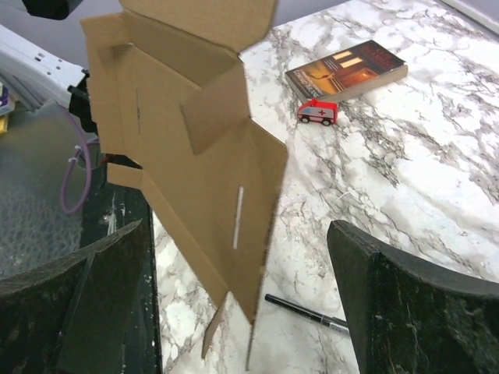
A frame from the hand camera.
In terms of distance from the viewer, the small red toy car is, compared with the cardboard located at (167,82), farther.
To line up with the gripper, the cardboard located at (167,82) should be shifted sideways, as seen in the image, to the right.
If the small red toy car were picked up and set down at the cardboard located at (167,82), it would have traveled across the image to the left.
